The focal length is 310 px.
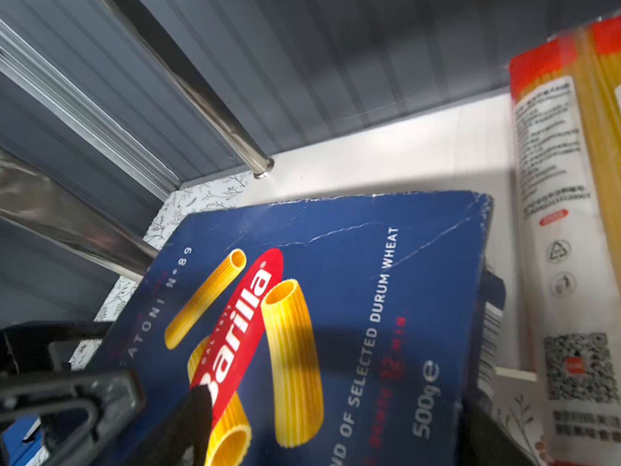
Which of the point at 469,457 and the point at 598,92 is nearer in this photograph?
the point at 469,457

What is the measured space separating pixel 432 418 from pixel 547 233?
0.377ft

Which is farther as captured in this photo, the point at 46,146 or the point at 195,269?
the point at 46,146

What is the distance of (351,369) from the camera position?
9.7 centimetres

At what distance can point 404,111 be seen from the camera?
42.0 centimetres

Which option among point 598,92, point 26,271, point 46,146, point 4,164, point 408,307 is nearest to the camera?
point 408,307

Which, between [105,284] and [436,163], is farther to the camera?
[105,284]

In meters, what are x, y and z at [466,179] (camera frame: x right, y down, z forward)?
(0.112, -0.036, 0.214)

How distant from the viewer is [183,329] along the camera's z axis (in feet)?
0.51

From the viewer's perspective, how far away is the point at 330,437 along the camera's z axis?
0.292 feet

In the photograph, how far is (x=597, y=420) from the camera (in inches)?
3.93

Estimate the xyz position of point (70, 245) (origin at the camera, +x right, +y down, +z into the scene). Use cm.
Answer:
(-16.7, 0.8, 22.3)

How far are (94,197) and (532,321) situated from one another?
714 mm

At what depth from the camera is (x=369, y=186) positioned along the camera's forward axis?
0.26 metres

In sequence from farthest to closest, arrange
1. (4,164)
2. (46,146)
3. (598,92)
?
1. (46,146)
2. (4,164)
3. (598,92)

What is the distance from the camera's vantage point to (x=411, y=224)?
11.7 centimetres

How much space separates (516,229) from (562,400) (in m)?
0.09

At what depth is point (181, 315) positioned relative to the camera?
16.2cm

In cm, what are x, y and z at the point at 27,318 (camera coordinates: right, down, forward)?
(-45.9, 13.0, 52.3)

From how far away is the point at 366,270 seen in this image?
115mm

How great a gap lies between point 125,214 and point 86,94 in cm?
21.8

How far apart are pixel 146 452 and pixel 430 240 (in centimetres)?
9.7

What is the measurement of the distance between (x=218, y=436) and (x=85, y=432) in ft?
0.13
